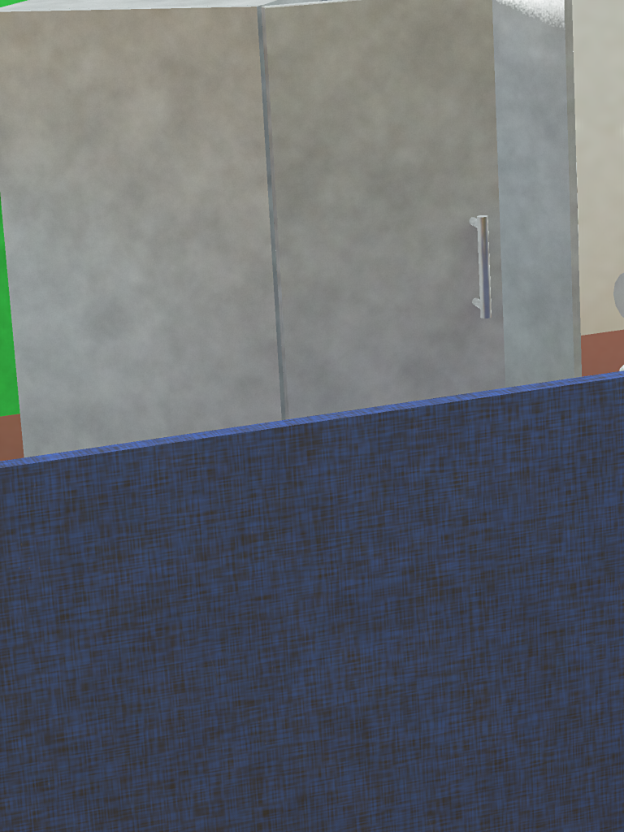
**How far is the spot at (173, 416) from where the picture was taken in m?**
Roughly 2.49 m.

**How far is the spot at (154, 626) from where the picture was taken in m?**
Roughly 2.06 m.

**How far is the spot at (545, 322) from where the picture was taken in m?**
Roughly 2.75 m.

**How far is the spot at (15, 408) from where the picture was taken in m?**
Roughly 4.37 m.

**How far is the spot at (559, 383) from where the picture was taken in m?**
Roughly 2.14 m.

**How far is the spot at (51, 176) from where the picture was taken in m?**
Roughly 2.46 m.

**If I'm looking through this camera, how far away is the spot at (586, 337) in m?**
Roughly 3.26 m.

